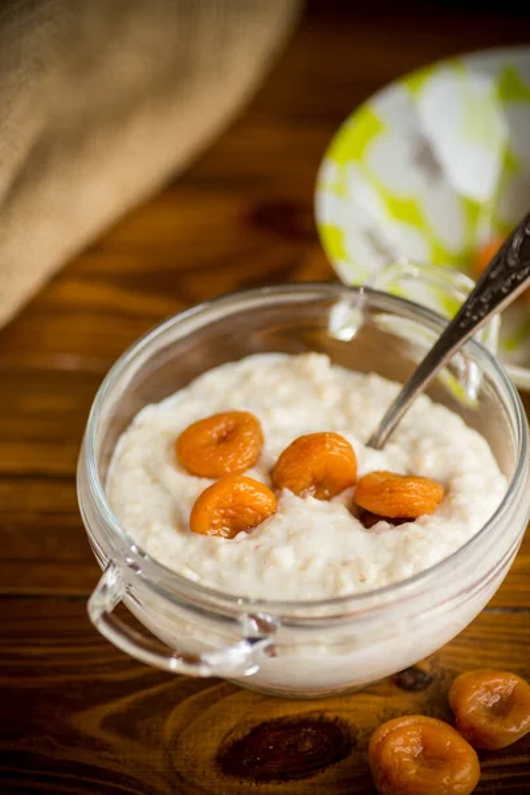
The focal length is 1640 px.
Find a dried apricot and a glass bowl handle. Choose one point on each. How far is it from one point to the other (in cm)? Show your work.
Dried apricot: at (398, 494), depth ≈ 54.5 cm
Glass bowl handle: at (164, 653), depth ≈ 50.4 cm
Difference across the image ≈ 8.8 cm
Depth difference = 54.5 - 50.4 = 4.1 cm
Total distance = √(difference across the image² + depth difference²) = √(8.8² + 4.1²) = 9.7 cm
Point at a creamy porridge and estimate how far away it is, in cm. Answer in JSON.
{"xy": [302, 525], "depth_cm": 54.3}
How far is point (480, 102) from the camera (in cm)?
77.1
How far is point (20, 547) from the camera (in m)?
0.62
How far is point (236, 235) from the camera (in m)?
0.76
